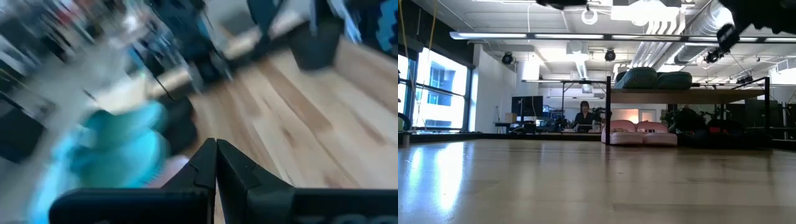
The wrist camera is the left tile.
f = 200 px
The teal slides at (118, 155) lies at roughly 31.5 centimeters from the camera.
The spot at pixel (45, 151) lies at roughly 264.9 centimeters from the camera.
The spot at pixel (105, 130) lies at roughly 36.4 centimeters from the camera.
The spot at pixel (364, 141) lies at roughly 34.5 centimeters from the camera.
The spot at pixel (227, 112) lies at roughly 53.7 centimeters from the camera.
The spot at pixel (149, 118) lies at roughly 35.8 centimeters from the camera.
